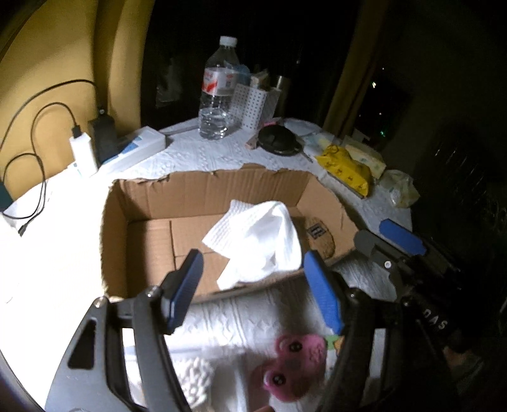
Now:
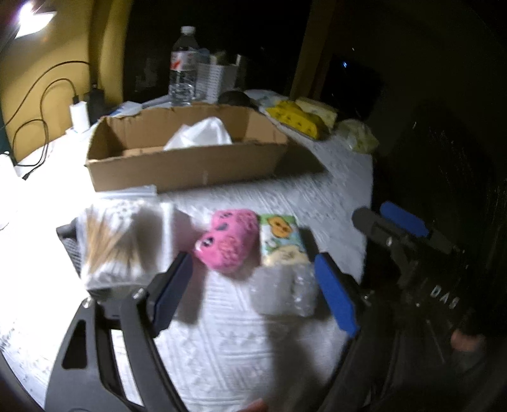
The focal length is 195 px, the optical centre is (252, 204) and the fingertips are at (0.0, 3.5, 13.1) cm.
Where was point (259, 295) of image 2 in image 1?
out of view
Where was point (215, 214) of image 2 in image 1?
[281, 341]
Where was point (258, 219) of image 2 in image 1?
[325, 344]
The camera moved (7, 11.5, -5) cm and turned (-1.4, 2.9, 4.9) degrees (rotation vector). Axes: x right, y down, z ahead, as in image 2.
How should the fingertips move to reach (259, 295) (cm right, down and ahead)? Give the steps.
Match in image 1: out of view, so can't triangulate
Estimated depth ≈ 13.4 cm
Right of the camera ≈ 0.5 cm
Down from the camera ≈ 6.8 cm
Offset = (right, down, depth) − fingertips = (0.5, 6.8, 13.4) − (0.0, 3.5, 13.1) = (0.5, 3.3, 0.3) cm
Between the fingers? no
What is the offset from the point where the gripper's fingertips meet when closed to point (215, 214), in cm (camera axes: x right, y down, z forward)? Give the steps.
Match in image 1: (281, 341)
Lens distortion: too large to triangulate
Estimated depth ≈ 20.7 cm
Right of the camera = (x − centre x) × depth ÷ focal length = (215 − 252) × 20.7 ÷ 195 = -3.9 cm
Down from the camera = (y − centre y) × depth ÷ focal length = (214 − 204) × 20.7 ÷ 195 = 1.1 cm
Offset = (right, down, depth) − fingertips = (-3.9, 1.1, 20.7) − (0.0, 3.5, 13.1) = (-3.9, -2.4, 7.6) cm
Between the fingers? no
